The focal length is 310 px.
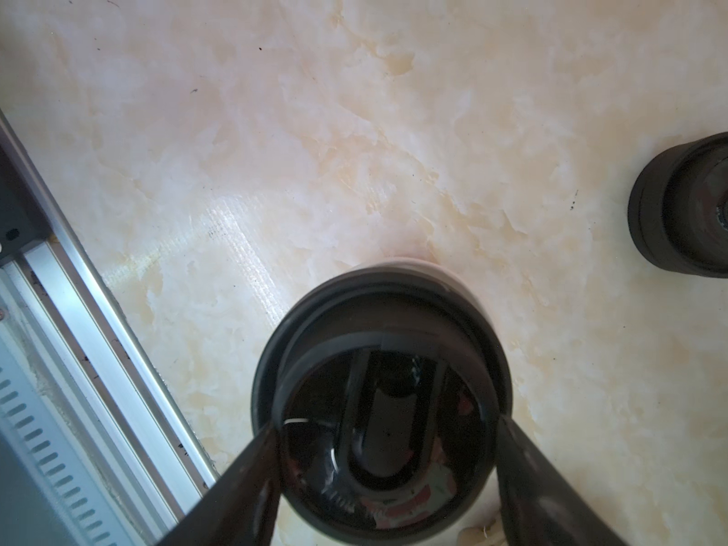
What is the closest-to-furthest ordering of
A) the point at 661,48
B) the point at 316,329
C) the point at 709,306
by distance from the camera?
the point at 316,329
the point at 661,48
the point at 709,306

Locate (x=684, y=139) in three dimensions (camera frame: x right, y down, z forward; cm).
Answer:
(23.7, -9.2, 20.3)

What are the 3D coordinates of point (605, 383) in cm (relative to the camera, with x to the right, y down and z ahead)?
(19.5, 8.3, 23.5)

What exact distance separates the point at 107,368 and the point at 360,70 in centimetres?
29.4

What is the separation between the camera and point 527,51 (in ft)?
0.670

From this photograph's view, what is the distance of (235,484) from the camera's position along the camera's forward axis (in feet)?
0.246

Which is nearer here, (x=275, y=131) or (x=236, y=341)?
(x=275, y=131)

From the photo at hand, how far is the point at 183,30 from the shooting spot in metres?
0.223

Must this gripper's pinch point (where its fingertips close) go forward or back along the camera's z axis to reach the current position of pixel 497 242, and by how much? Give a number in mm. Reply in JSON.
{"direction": "forward", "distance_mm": 130}

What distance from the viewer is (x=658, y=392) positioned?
0.232m

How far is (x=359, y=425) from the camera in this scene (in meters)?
0.092

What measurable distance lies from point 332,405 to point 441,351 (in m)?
0.037

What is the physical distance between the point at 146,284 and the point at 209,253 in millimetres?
55

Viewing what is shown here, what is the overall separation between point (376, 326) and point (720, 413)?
33.4cm

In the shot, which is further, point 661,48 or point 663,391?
point 663,391

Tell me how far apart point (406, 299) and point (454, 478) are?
5.2 cm

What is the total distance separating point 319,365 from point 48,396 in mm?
305

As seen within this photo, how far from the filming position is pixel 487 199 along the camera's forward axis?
0.222 metres

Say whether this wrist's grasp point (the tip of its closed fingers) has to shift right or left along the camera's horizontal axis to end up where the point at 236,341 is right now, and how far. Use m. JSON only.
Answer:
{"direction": "left", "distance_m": 0.106}

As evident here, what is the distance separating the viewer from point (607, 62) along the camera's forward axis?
0.658 ft

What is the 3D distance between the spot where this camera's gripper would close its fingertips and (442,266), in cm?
15.5

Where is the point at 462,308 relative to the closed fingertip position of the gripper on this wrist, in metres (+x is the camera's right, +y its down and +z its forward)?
(0.025, -0.036, 0.001)

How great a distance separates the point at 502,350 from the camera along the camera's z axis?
98mm

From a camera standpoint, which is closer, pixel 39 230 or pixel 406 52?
pixel 406 52

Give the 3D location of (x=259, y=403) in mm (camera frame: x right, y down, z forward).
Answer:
(-33, 40, 104)

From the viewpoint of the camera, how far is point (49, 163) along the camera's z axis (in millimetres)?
245

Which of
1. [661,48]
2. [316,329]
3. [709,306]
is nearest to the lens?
[316,329]
